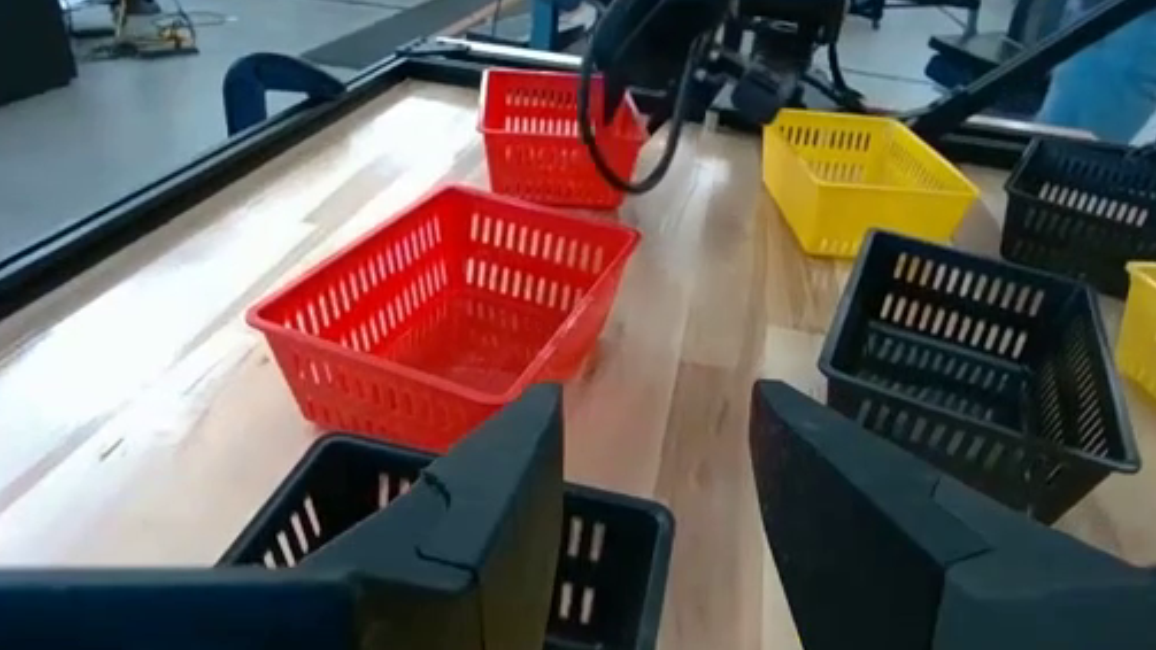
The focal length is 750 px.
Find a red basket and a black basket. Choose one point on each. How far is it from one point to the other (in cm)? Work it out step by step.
Red basket: at (449, 313), depth ≈ 39.9 cm
Black basket: at (1072, 210), depth ≈ 49.3 cm
Offset in the image plane ≈ 40.1 cm
Depth offset = 49.3 − 39.9 = 9.4 cm
Total distance = √(offset in the image plane² + depth offset²) = √(40.1² + 9.4²) = 41.2 cm
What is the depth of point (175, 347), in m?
0.35
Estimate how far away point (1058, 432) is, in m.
0.33
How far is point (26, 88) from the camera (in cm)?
311.0
